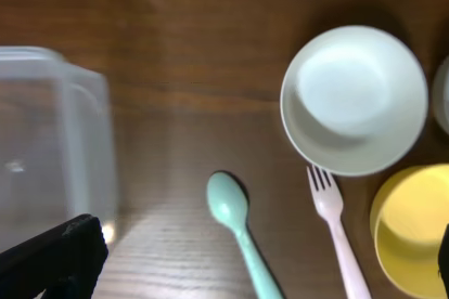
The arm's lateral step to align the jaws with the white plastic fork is 0.05 metres right.
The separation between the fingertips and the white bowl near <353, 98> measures 0.25 metres.
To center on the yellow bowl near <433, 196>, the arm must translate right.
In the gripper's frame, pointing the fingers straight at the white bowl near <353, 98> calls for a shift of 0.08 metres right and 0.05 metres down.
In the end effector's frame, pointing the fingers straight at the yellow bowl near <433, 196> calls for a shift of 0.16 metres right and 0.14 metres down.
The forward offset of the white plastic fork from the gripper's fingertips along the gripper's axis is 0.20 metres.
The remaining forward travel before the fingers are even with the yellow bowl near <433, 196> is 0.21 metres.
